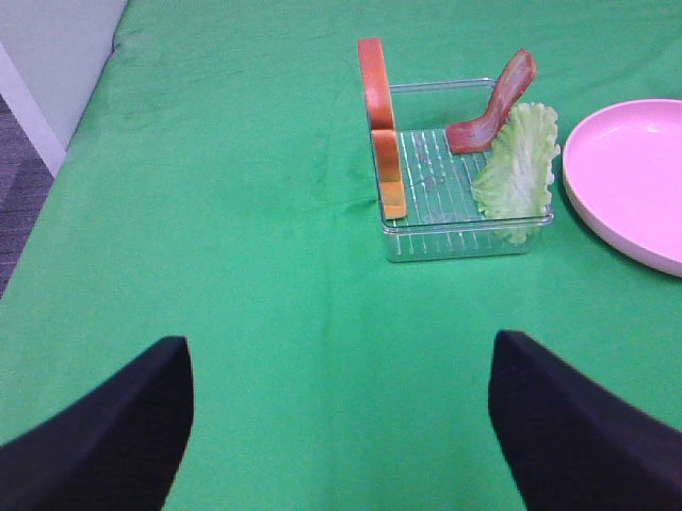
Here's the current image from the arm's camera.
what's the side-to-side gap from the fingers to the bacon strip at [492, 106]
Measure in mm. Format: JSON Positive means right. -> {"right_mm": 156}
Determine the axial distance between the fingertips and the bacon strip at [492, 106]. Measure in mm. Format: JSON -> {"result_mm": 420}
